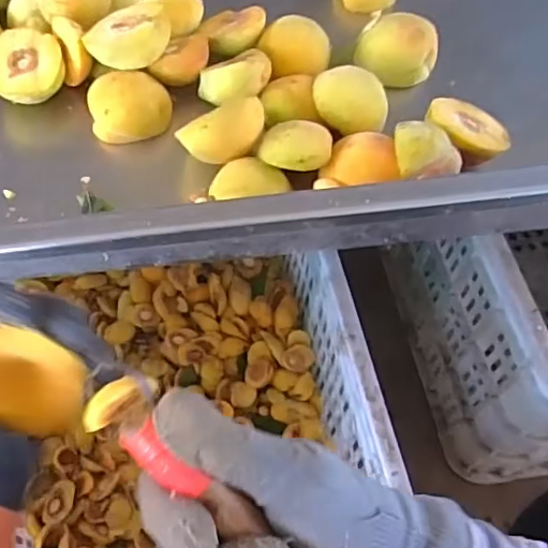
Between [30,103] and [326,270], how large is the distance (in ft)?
0.97

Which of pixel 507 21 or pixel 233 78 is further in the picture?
pixel 507 21

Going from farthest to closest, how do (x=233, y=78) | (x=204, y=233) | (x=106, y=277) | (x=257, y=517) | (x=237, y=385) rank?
(x=106, y=277) > (x=237, y=385) > (x=233, y=78) > (x=204, y=233) > (x=257, y=517)

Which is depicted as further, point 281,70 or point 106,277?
point 106,277

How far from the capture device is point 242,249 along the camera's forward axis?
1.530 ft

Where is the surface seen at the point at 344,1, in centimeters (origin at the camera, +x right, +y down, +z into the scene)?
(5.8, -24.1, 57.3)

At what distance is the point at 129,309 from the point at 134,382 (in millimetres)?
483

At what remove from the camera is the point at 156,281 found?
2.319 ft

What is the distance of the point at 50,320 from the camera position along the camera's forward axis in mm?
252

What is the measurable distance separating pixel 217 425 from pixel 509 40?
47.1 centimetres

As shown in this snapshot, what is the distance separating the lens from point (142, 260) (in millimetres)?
458

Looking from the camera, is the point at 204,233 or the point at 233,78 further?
the point at 233,78

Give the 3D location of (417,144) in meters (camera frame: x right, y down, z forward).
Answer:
(0.091, -0.085, 0.428)

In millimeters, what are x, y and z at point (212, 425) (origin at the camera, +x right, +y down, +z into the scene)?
(-24, 59, 232)

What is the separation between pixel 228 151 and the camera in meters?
0.44

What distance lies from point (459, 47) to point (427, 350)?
1.249 ft

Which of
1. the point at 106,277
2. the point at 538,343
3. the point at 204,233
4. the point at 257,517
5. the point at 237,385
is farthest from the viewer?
the point at 106,277

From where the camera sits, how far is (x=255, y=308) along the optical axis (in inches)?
27.25

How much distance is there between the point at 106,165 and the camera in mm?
488

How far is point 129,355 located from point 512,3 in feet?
1.66

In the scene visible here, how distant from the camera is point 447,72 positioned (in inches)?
21.41

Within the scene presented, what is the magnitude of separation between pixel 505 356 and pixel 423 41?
30.5 cm

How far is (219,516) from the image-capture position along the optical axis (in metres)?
0.24
